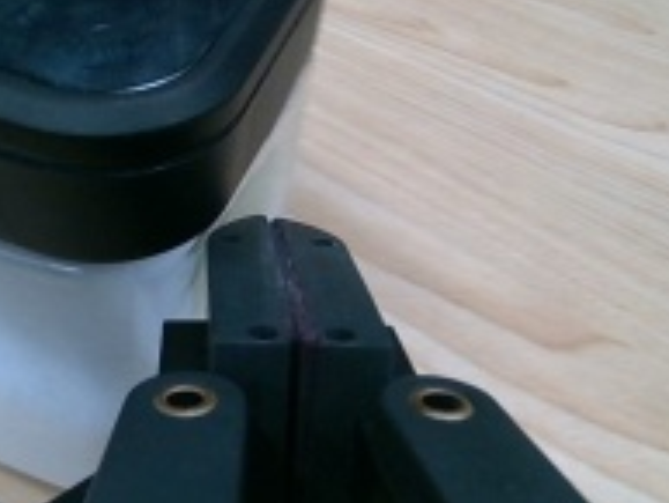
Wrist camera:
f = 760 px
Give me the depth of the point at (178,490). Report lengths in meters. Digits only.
0.059
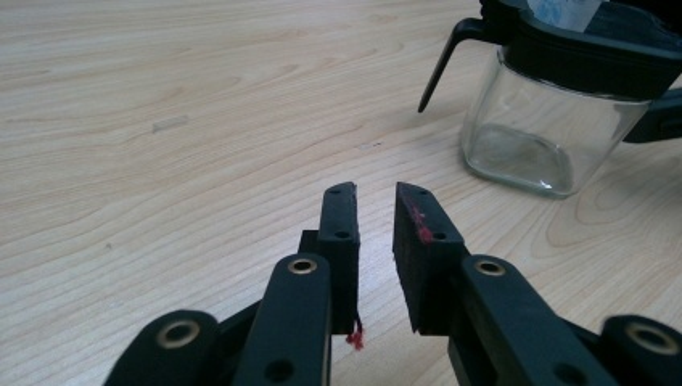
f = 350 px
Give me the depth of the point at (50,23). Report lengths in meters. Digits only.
0.295
